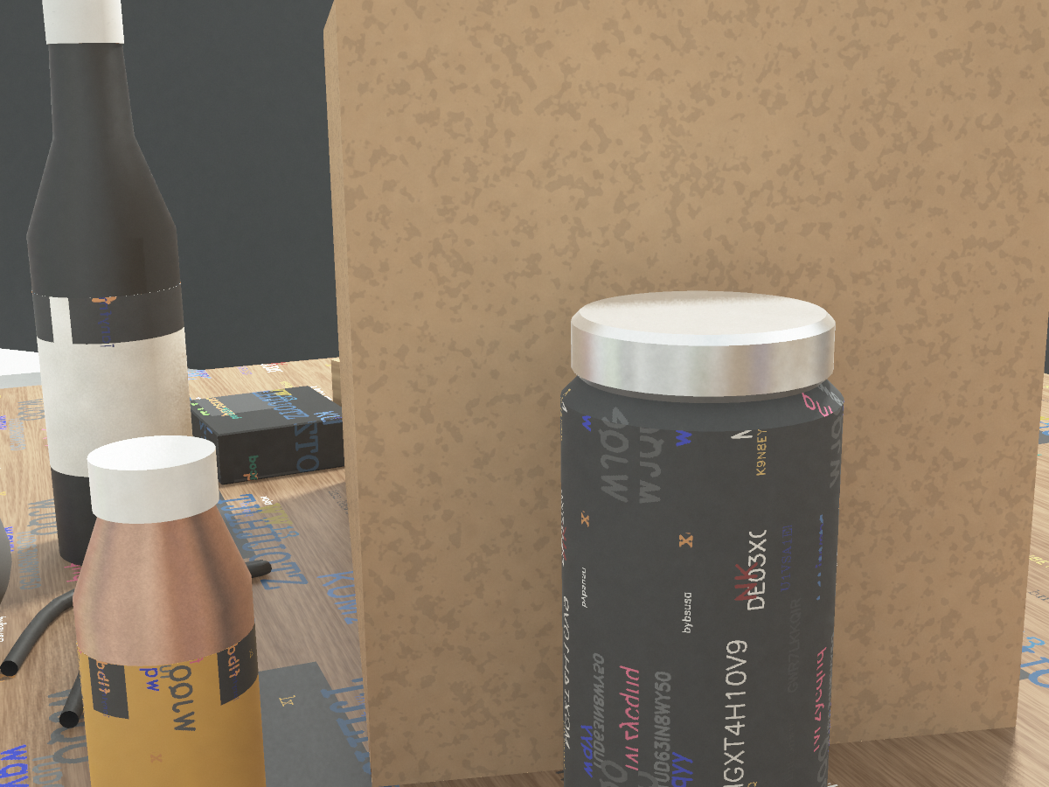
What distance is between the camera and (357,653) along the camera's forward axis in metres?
0.476

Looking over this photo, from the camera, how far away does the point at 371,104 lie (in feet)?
1.123

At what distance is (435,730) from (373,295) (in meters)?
0.129

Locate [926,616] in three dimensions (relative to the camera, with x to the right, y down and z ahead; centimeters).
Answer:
(12.1, 6.7, 40.2)

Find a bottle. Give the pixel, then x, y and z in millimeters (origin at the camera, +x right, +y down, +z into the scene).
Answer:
(166,624), at (-83, 54, 311)

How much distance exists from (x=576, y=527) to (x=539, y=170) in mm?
100

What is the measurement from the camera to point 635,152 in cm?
35.6

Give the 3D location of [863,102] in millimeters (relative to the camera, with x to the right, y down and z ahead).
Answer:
(92, -79, 362)

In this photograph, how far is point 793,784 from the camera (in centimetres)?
31.1

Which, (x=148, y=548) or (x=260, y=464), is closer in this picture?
(x=148, y=548)

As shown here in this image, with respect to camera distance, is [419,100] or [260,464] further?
[260,464]

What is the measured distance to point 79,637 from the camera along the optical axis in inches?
12.62

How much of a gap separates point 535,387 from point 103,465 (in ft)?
0.383

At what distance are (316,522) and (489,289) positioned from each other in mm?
284

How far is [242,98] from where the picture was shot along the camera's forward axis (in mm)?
4434

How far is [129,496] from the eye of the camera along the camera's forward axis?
1.016ft

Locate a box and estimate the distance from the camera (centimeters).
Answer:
[270, 433], 67.7 centimeters

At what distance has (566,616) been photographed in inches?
12.64
